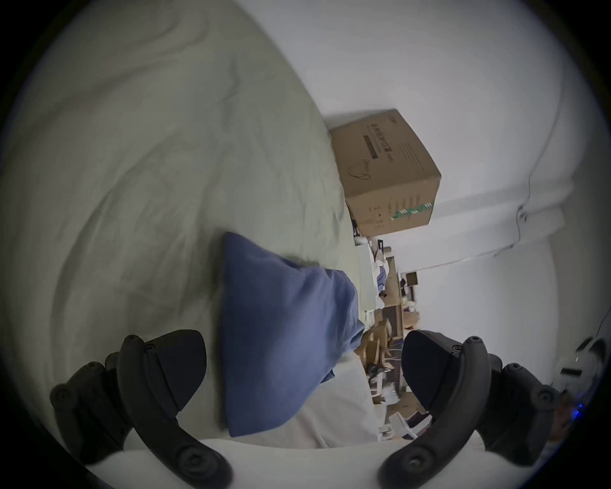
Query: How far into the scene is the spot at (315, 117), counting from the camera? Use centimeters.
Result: Maybe 72.2 centimetres.
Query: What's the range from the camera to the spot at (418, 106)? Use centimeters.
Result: Roughly 81.3 centimetres from the viewpoint.
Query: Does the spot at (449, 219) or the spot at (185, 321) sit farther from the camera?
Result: It's the spot at (449, 219).
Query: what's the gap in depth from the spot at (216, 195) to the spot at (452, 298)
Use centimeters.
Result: The spot at (452, 298) is farther by 228.5 centimetres.
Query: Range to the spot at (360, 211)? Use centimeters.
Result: Roughly 93.7 centimetres from the viewpoint.
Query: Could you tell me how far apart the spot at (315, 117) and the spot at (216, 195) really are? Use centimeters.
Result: roughly 82.0 centimetres
